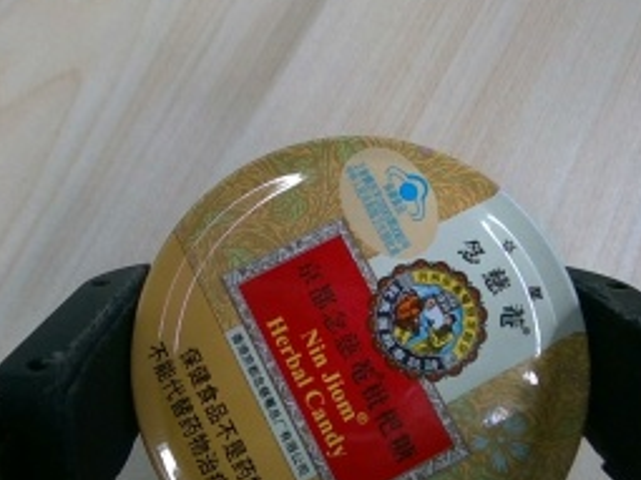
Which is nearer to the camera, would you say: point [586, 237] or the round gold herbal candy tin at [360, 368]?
The nearer one is the round gold herbal candy tin at [360, 368].
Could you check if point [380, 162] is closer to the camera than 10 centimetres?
yes
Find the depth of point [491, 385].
7.5 centimetres from the camera.
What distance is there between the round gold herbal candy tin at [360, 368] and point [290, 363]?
It comes to 1.0 centimetres.
